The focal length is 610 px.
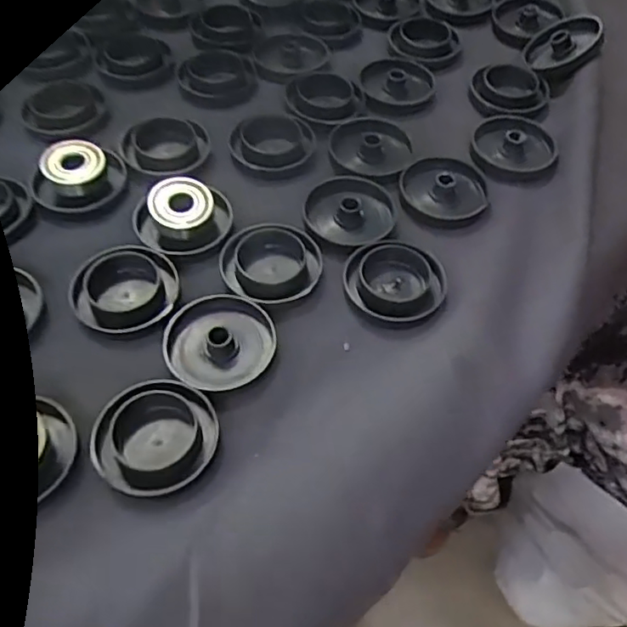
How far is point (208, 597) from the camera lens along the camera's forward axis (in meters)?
0.15

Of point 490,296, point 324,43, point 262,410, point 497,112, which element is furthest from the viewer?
point 324,43

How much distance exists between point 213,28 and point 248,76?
0.03 m

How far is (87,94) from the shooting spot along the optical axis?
0.25 m

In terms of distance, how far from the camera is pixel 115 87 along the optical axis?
259mm

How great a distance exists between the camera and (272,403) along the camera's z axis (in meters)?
0.18

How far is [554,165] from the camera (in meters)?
0.24

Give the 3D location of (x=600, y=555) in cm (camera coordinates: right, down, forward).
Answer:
(25.3, 21.4, 54.0)

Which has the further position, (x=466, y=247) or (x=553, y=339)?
(x=466, y=247)

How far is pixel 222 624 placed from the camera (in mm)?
147

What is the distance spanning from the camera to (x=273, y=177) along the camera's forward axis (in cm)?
23.0

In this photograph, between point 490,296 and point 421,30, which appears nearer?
point 490,296

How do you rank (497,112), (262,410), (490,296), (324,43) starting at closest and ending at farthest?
(262,410), (490,296), (497,112), (324,43)

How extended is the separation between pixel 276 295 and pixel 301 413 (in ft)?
0.13

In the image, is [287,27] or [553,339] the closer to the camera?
[553,339]

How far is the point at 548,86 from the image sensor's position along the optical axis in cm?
26.3

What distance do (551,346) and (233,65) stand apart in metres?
0.18

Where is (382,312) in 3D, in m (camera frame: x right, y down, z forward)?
(0.022, 0.000, 0.193)

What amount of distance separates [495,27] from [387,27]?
0.171 ft

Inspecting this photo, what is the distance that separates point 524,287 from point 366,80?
0.12 metres

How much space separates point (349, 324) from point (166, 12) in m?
0.20

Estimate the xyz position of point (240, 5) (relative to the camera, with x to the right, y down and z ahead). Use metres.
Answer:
(-0.035, -0.147, 0.292)

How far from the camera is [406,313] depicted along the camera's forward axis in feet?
0.63
